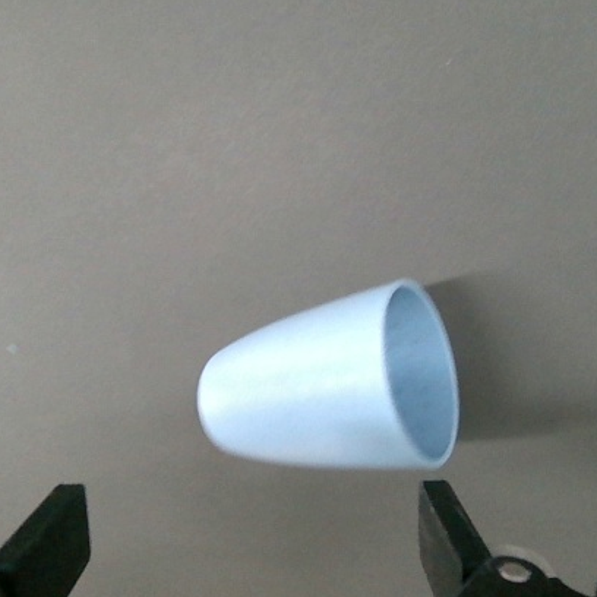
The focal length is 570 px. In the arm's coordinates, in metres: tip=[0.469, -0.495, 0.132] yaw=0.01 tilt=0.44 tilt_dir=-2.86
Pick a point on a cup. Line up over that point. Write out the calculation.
Cup: at (343, 385)
Going straight down, the gripper lands at: (336, 429)
Offset right in the picture ≈ 0.004 m
Offset up in the picture ≈ 0.019 m
Picture right, in the arm's axes = (cos(yaw), sin(yaw)) = (cos(0.01), sin(0.01)) = (1.000, 0.010)
Picture up, in the arm's axes = (-sin(yaw), cos(yaw)) = (-0.010, 1.000)
Move = offset right × picture right + offset up × picture up = 0.004 × (1.000, 0.010) + 0.019 × (-0.010, 1.000) = (0.004, 0.019) m
New position = tip + move = (0.469, -0.495) + (0.004, 0.019) = (0.473, -0.476) m
Distance to move = √(0.004² + 0.019²) = 0.019 m
Lined up to begin with (within 0.02 m)? 0.019 < 0.02, so yes
